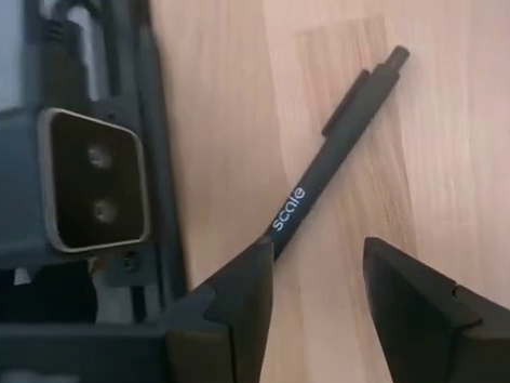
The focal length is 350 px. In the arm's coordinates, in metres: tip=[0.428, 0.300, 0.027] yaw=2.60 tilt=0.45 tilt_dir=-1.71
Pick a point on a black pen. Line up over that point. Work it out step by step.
Black pen: at (335, 157)
Going straight down, the gripper lands at: (326, 245)
Gap right in the image ~ 0.005 m
Gap up in the image ~ 0.033 m
Image right, in the arm's axes = (cos(yaw), sin(yaw)) = (cos(2.60), sin(2.60)) = (-0.857, 0.516)
Image up, in the arm's axes = (-sin(yaw), cos(yaw)) = (-0.516, -0.857)
Move = gap right * image right + gap up * image up = 0.005 * (-0.857, 0.516) + 0.033 * (-0.516, -0.857) = (-0.021, -0.026) m
Goal = tip + move = (0.428, 0.300) + (-0.021, -0.026) = (0.407, 0.274) m
Distance to move = sqrt((-0.021)**2 + (-0.026)**2) = 0.033 m
Lined up before the move (within 0.02 m)? 0.033 >= 0.02, so no
